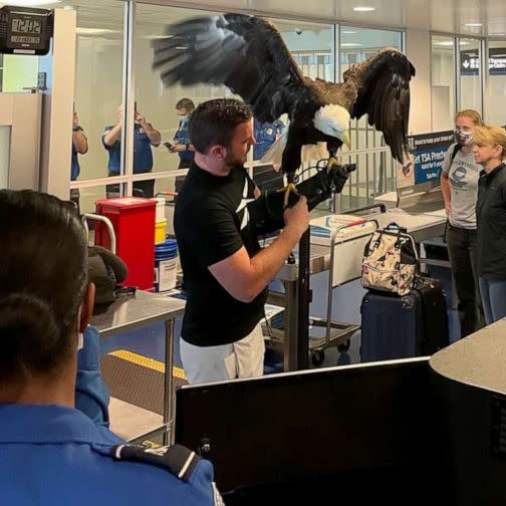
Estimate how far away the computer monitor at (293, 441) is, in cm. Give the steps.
Edge pixels: (176, 431), (440, 431)
True size ≈ 34.6 cm
Apparent size = 440 - 176 = 264 px
Focal length ≈ 720 px
Depth = focal length * true size / apparent size = 720 * 34.6 / 264 = 94.4 cm
